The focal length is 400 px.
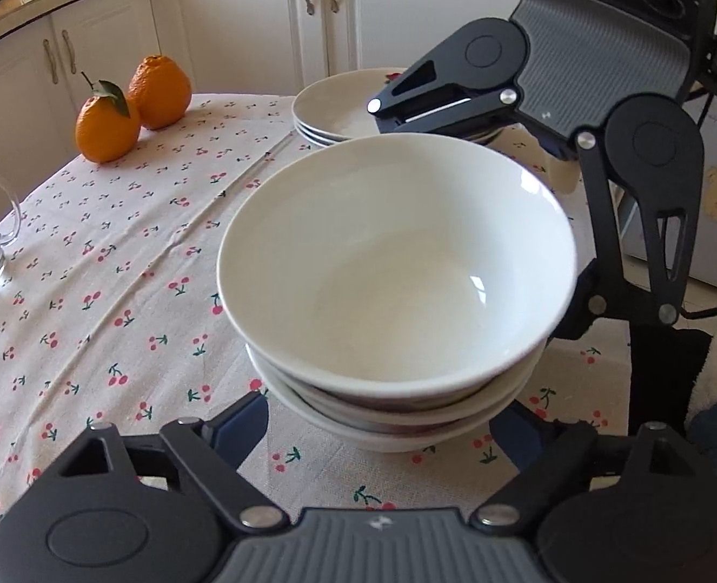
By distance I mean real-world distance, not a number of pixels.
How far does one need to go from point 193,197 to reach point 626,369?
0.327 m

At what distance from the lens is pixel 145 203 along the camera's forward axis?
0.304 meters

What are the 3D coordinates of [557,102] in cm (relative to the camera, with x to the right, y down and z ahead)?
(7.8, -7.6, 13.4)

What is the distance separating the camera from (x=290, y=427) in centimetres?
17.2

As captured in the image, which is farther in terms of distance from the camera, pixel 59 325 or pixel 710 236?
pixel 710 236

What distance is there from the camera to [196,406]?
180 millimetres

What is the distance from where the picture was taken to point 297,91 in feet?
3.403

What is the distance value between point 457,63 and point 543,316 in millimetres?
127

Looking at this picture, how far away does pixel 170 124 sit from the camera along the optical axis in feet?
1.402

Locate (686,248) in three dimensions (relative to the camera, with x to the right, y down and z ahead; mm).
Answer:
(113, -16, 105)

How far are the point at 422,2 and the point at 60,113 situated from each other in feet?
3.281

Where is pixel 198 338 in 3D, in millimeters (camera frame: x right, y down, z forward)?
(-88, 25, 209)

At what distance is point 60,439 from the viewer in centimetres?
16.3

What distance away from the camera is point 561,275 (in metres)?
0.102

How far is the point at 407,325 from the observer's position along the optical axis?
14.4 centimetres

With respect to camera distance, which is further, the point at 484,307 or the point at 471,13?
the point at 471,13

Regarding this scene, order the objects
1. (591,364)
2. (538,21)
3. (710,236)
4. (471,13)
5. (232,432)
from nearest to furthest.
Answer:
(232,432) → (538,21) → (591,364) → (471,13) → (710,236)

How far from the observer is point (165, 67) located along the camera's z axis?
1.244 ft

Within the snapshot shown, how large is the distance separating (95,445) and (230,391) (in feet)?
0.362

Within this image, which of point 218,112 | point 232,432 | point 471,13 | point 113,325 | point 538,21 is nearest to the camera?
point 232,432

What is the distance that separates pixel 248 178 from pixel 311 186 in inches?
7.46

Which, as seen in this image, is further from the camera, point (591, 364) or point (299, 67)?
point (299, 67)

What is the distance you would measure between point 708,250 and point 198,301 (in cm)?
124.9
